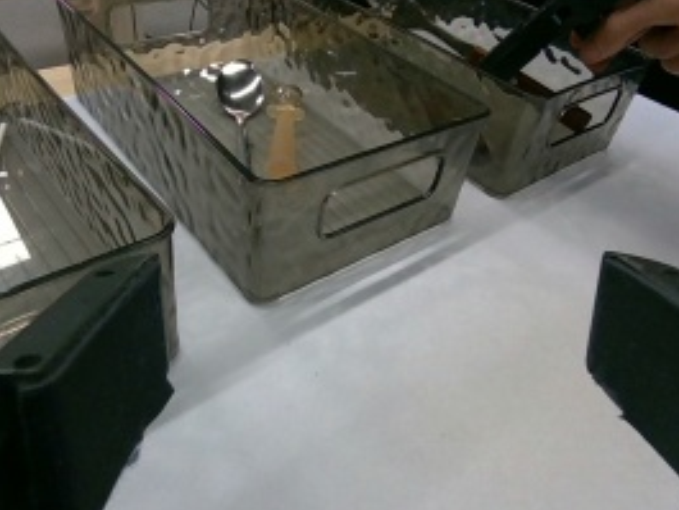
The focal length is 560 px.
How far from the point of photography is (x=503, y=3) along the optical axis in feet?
1.593

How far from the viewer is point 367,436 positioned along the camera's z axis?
23.4 cm

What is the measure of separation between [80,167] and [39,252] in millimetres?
52

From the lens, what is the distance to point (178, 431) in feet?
0.736

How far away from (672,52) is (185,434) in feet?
1.144

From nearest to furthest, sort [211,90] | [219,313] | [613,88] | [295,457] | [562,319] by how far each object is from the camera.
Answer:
[295,457] < [219,313] < [562,319] < [613,88] < [211,90]

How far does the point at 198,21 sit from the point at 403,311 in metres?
0.303

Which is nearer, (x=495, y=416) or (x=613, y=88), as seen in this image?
(x=495, y=416)

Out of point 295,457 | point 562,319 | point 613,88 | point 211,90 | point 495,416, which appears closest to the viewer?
point 295,457

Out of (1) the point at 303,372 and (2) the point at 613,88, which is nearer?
(1) the point at 303,372

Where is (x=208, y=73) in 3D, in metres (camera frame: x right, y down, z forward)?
(-0.109, -0.151, 0.457)

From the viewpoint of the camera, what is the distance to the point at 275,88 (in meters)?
0.450

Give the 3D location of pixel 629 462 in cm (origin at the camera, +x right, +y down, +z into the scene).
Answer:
(12.5, 8.9, 24.1)

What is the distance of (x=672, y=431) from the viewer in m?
0.083

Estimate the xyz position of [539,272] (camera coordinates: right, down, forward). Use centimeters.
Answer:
(11.7, 1.0, 32.8)

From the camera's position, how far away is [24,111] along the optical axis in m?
0.321

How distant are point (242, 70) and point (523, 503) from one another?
0.337 metres

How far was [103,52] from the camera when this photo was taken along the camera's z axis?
32.4cm

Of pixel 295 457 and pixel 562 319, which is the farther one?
pixel 562 319

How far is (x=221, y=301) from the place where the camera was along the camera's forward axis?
27.9 cm

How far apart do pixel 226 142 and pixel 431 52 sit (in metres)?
0.153

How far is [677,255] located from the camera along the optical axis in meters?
0.359

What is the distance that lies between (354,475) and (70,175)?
0.208 meters
